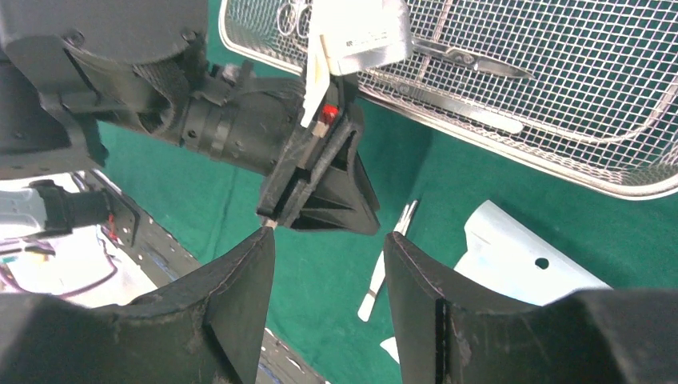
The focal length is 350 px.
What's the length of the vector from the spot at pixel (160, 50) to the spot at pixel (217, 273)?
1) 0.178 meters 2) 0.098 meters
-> 2) 0.098 meters
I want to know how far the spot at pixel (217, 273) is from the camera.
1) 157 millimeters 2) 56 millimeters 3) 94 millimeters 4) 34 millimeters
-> 3) 94 millimeters
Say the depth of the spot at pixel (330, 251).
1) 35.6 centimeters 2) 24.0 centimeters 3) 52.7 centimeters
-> 1) 35.6 centimeters
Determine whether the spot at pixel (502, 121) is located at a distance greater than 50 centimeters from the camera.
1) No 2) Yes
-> 1) No
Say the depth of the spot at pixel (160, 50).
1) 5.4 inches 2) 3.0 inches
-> 1) 5.4 inches
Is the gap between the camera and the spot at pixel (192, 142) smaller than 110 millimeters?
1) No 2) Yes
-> 1) No
